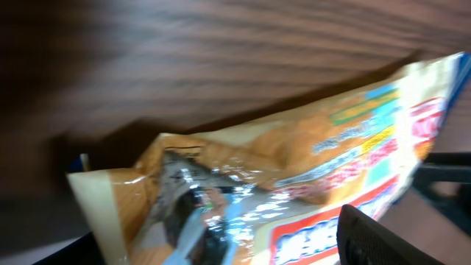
The distance separating the packet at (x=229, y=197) from the fingertips is 0.014 m.
